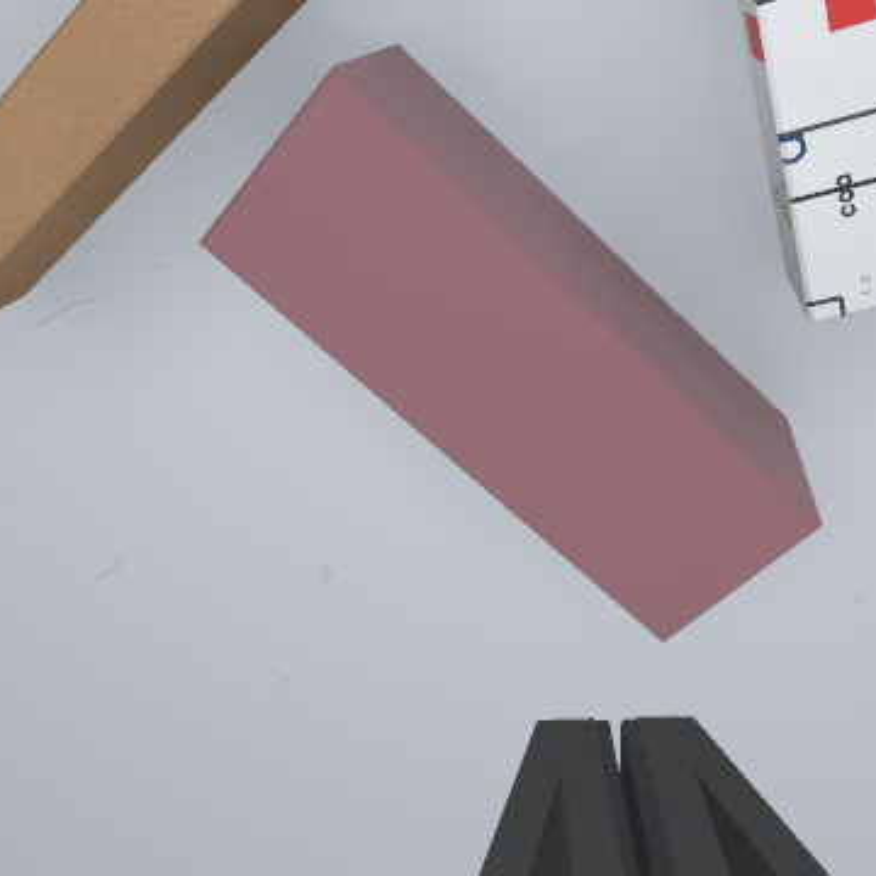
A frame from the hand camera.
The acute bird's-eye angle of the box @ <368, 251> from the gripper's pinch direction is 44°.
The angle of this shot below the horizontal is 62°.
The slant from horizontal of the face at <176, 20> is 0°.
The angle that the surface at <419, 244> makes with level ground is 0°.
